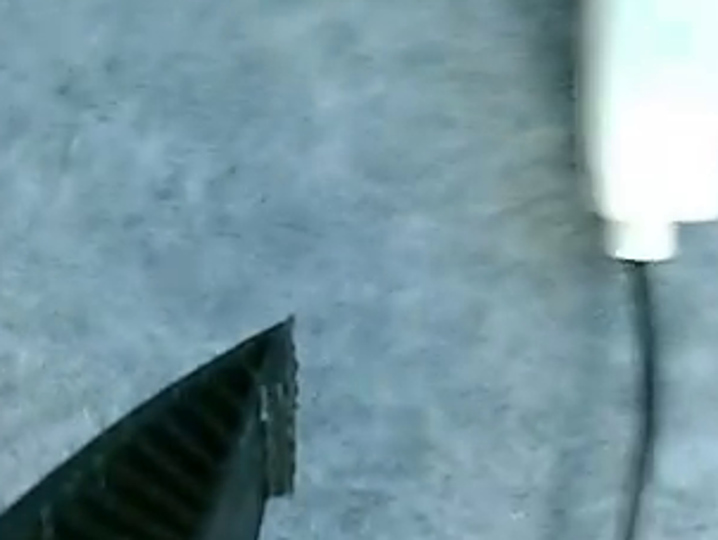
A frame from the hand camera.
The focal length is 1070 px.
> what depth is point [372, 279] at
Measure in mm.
197 millimeters
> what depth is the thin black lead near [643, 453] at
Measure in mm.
196 millimeters
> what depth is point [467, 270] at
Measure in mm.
194 millimeters
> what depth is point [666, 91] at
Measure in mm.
153 millimeters
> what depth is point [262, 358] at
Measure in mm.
126 millimeters
